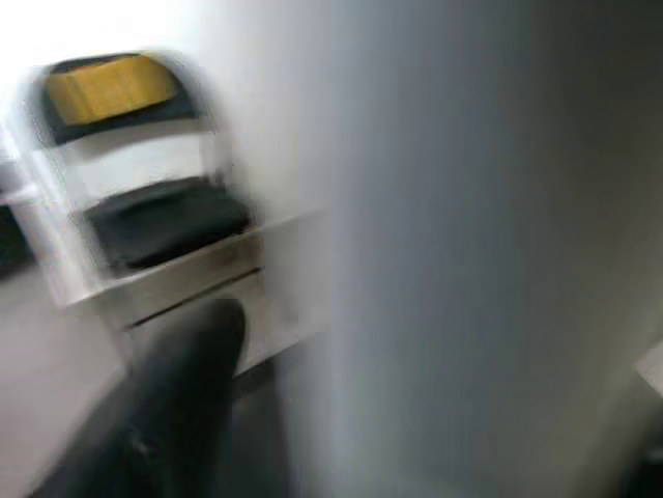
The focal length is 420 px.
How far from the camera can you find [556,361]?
0.158ft

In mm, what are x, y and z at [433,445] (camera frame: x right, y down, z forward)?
(14, 29, 61)

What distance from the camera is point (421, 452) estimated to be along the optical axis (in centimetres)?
6.3

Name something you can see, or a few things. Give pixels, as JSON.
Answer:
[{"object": "blurred chair", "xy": [135, 156]}]

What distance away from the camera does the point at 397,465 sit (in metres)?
0.065

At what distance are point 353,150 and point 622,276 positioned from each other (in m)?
0.037

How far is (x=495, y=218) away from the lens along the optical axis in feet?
0.131

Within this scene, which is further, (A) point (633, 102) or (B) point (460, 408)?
(B) point (460, 408)

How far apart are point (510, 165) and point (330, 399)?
49 mm

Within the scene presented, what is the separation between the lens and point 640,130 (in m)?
0.038

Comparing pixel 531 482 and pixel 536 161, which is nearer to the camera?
pixel 536 161

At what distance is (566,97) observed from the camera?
0.032 meters

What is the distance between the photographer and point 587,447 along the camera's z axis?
0.188 feet

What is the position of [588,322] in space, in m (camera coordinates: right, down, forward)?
(0.029, 0.009, 0.047)

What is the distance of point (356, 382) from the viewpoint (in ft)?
0.210

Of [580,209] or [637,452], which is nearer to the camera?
[580,209]
